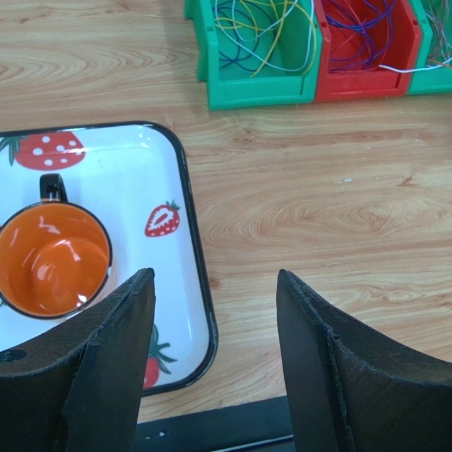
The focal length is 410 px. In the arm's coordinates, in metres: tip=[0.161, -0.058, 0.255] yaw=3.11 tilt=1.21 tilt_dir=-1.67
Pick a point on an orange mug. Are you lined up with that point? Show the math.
Orange mug: at (51, 247)
Spot straight below the gripper: (176, 334)
Gap right in the picture ~ -0.116 m
Gap up in the picture ~ 0.073 m
Picture right, in the arm's axes = (cos(yaw), sin(yaw)) = (cos(3.11), sin(3.11)) = (-1.000, 0.032)
Picture up, in the arm's axes = (-sin(yaw), cos(yaw)) = (-0.032, -1.000)
Move = gap right * picture right + gap up * picture up = -0.116 * (-1.000, 0.032) + 0.073 * (-0.032, -1.000) = (0.114, -0.077) m
Target = tip + move = (0.161, -0.058) + (0.114, -0.077) = (0.275, -0.135) m
Length of the move = sqrt(0.114**2 + (-0.077)**2) = 0.138 m
Lined up (within 0.02 m)? 0.138 >= 0.02, so no
